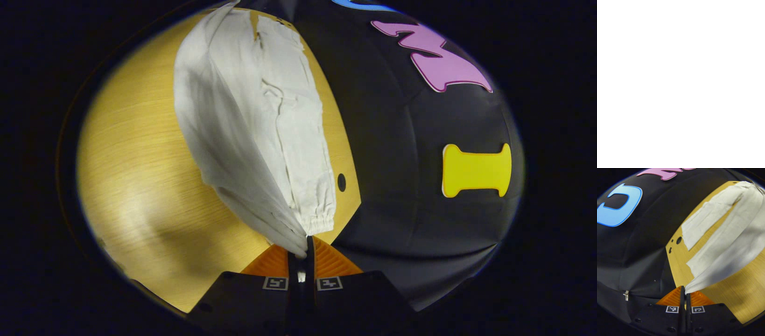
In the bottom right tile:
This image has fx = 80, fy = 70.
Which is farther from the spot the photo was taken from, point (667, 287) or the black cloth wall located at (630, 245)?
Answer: point (667, 287)
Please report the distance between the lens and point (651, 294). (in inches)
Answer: 20.5 in
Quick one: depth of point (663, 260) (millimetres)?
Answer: 625 mm
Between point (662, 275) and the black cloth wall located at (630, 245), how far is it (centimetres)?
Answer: 38.8 cm
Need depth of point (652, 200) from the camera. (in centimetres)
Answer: 29.9 cm
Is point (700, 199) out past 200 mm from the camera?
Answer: yes
